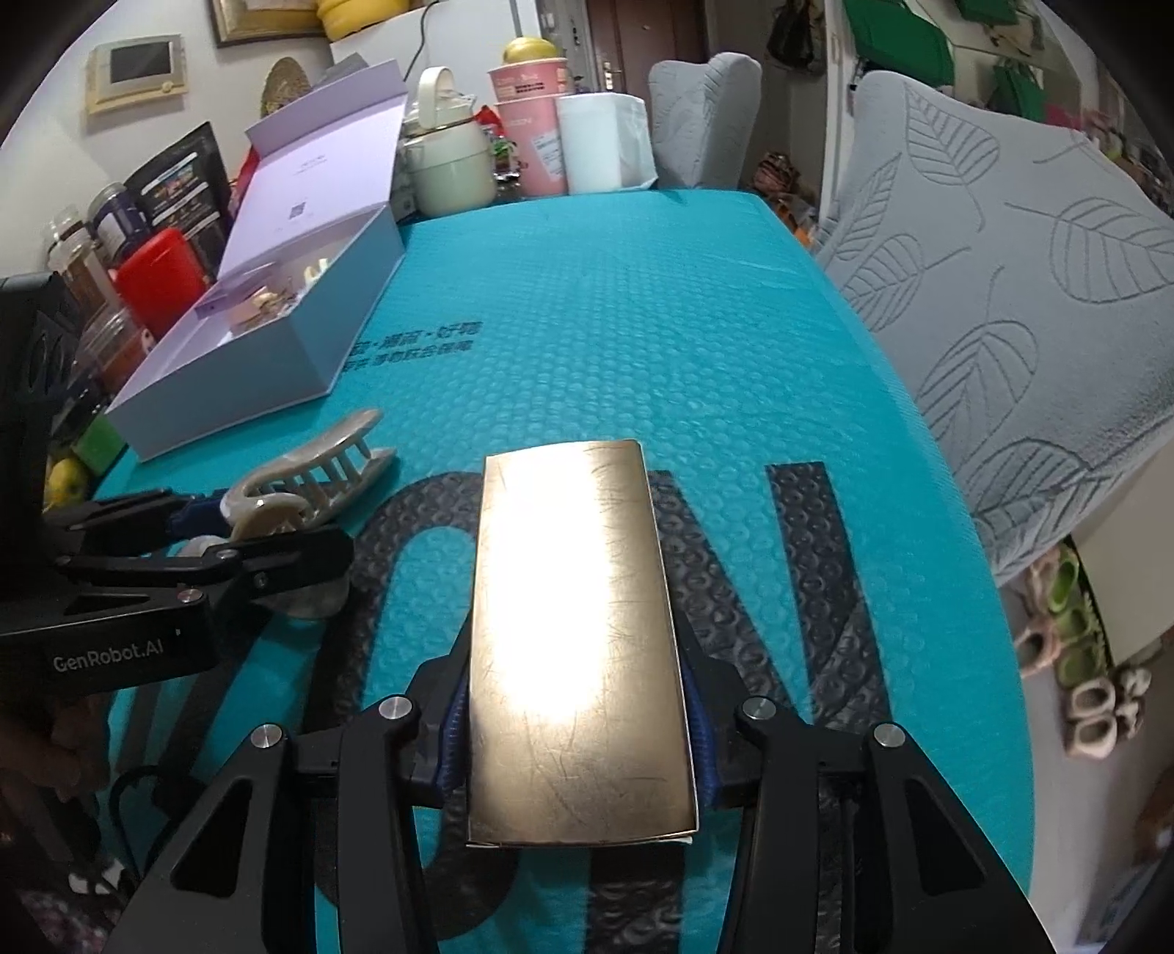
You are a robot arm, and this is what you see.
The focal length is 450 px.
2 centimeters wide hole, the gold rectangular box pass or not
no
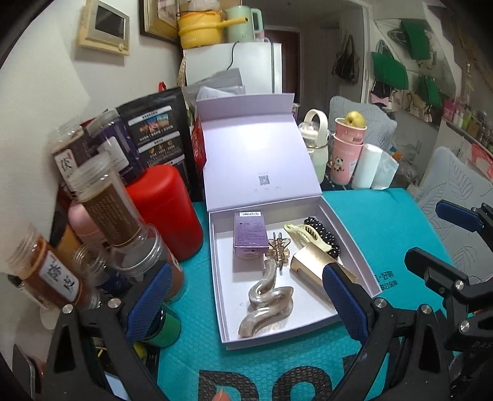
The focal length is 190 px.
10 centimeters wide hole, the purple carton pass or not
yes
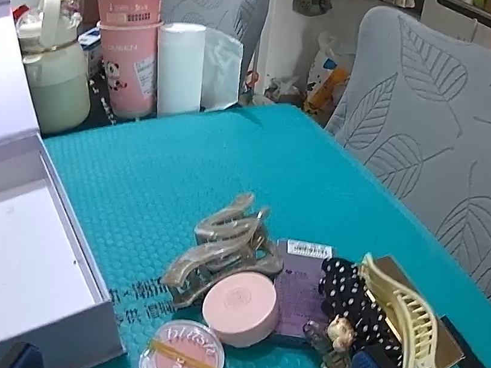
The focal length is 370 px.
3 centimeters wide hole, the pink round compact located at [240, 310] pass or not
no
